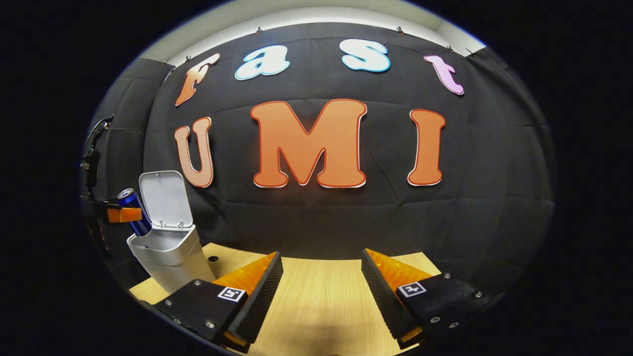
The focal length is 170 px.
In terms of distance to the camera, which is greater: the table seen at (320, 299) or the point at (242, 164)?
The point at (242, 164)
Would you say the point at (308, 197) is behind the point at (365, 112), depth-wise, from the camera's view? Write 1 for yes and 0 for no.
1
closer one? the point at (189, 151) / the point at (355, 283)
The point at (355, 283)
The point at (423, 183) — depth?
~483 mm
